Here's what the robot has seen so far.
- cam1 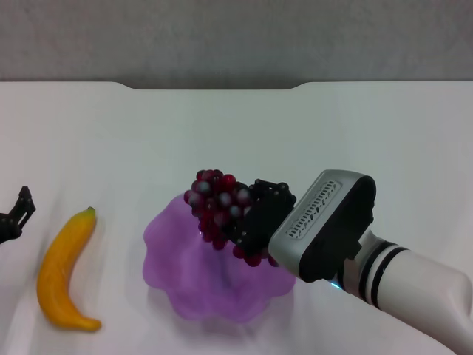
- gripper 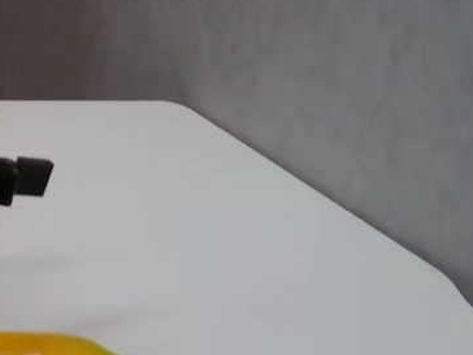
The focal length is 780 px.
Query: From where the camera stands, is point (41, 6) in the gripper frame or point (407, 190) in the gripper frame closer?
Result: Point (407, 190) in the gripper frame.
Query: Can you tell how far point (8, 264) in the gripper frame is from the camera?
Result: 51.1 cm.
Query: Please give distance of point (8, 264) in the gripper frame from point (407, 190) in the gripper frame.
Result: 35.5 cm.
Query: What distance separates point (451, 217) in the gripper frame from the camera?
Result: 66.6 cm.
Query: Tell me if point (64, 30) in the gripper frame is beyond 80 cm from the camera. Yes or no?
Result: Yes.
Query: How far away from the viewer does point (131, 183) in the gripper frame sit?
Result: 67.4 cm.
